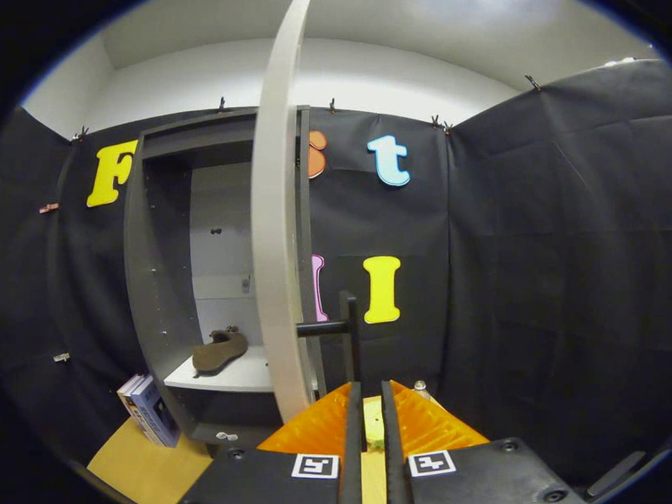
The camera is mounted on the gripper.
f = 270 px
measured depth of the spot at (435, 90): 135 cm.
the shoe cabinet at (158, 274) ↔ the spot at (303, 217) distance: 39 cm.
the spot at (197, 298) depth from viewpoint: 72 cm.
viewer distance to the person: Can't see any person.
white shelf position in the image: (228, 375)
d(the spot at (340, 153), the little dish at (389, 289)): Not in this picture.
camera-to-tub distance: No tub in this image.
